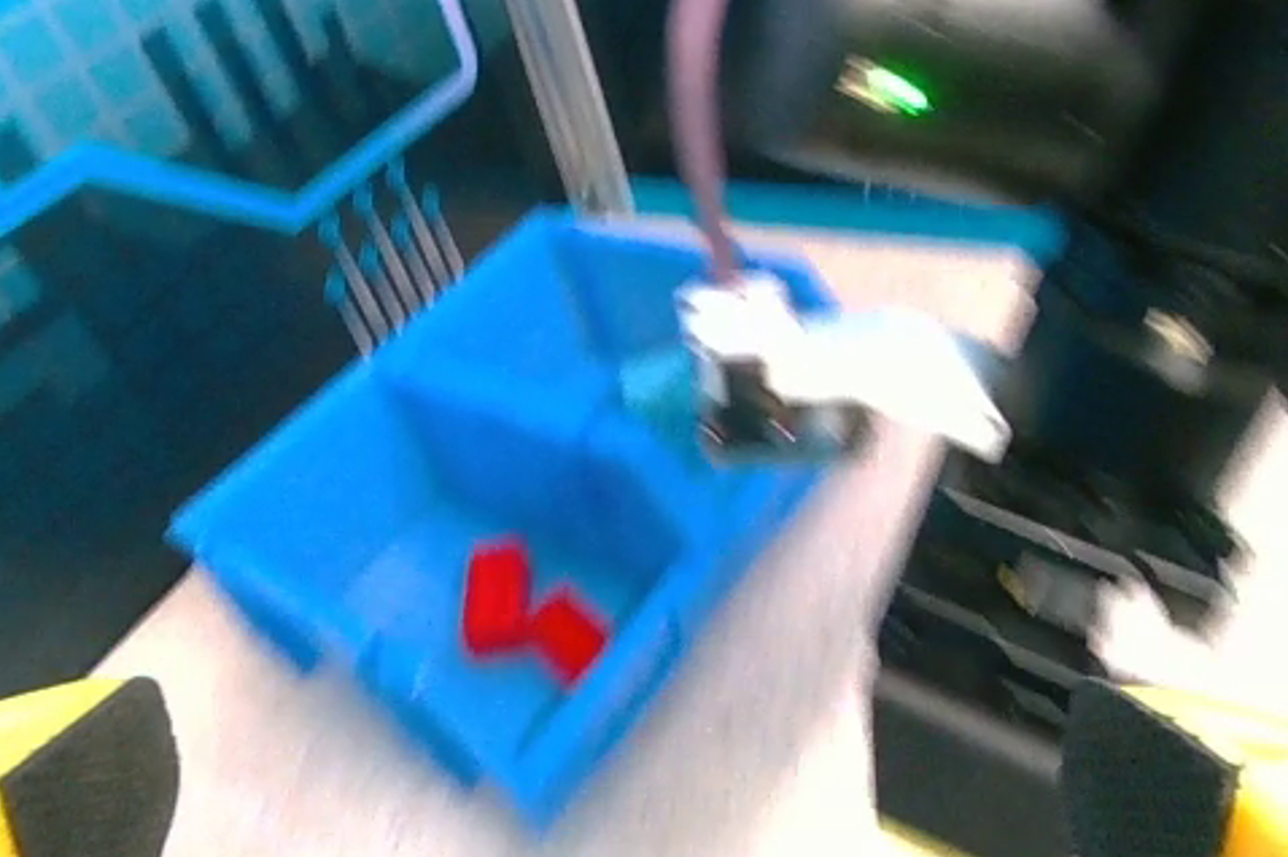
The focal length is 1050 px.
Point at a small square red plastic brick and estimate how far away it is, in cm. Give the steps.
Location: (499, 572)
Opposite edges: (495, 543), (495, 653)
Span in pixels = 653 − 543 = 110 px
Real span ≈ 6.3 cm
Distance = focal length × real span ÷ span in pixels = 1050 × 6.3 ÷ 110 = 60.1 cm
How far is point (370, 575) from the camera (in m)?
0.630
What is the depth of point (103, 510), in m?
0.639
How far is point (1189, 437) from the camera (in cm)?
21.3
